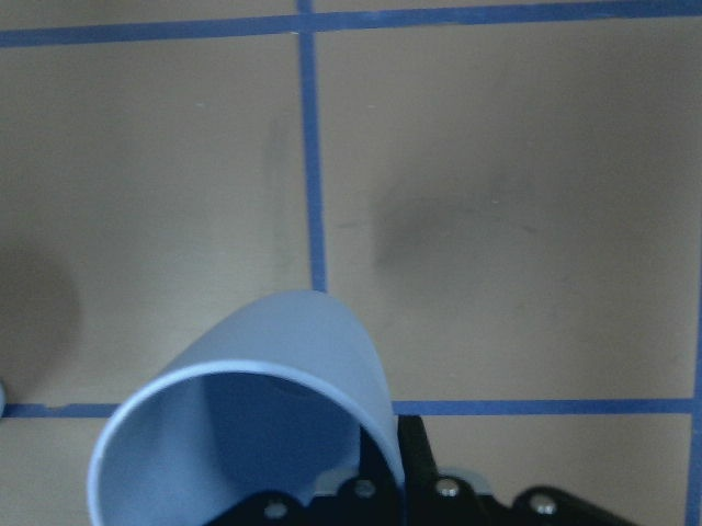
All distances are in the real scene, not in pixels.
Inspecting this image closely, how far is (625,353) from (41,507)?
1.324ft

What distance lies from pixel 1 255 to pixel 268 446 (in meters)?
0.245

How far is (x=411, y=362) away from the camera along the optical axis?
323mm

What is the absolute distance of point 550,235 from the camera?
1.007 ft

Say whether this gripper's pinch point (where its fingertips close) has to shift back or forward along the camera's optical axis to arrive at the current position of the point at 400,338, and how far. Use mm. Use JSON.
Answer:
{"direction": "forward", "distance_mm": 161}

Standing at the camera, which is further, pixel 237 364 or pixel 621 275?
pixel 621 275

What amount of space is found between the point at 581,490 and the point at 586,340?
0.101 metres

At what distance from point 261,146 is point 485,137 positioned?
0.437ft

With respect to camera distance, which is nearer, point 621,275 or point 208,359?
point 208,359

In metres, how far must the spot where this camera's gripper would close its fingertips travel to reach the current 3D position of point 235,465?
0.059

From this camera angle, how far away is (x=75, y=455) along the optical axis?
0.344m

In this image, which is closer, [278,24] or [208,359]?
[208,359]

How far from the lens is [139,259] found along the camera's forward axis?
0.321 metres

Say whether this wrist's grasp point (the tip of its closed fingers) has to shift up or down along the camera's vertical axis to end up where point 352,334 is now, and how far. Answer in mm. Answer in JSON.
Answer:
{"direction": "up", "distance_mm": 34}

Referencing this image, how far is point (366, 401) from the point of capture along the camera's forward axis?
0.414ft

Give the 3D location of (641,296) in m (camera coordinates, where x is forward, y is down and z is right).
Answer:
(0.310, 0.020, 0.175)

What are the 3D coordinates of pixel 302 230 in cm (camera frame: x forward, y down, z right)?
(31.4, -2.0, -3.1)

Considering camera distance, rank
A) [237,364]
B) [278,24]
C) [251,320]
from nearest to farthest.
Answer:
1. [237,364]
2. [251,320]
3. [278,24]

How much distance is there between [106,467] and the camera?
5.00 inches

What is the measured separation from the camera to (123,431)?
133mm

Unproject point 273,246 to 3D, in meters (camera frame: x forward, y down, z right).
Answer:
(0.316, -0.011, -0.049)

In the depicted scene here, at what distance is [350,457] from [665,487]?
0.255 metres

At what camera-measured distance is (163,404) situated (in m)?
0.158

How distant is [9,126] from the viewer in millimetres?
313

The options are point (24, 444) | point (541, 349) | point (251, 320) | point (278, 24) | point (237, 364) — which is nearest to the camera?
point (237, 364)

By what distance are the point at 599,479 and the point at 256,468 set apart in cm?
25.2

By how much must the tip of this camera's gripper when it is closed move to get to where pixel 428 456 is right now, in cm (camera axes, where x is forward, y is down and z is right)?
(-2.9, -0.8, 0.8)
